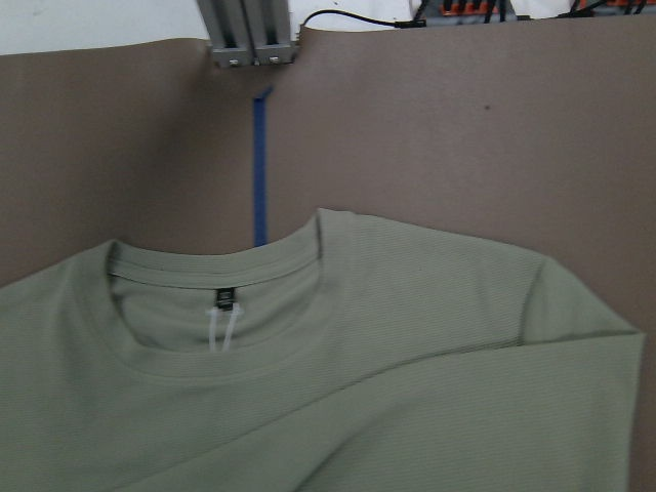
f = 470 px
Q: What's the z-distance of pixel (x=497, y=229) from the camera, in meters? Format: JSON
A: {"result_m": 0.363}
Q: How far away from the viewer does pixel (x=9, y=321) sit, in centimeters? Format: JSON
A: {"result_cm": 34.9}
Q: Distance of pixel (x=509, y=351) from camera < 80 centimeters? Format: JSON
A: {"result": true}
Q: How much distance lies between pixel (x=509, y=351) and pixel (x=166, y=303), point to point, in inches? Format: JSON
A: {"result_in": 9.8}
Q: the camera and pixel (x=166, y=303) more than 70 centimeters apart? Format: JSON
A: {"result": false}
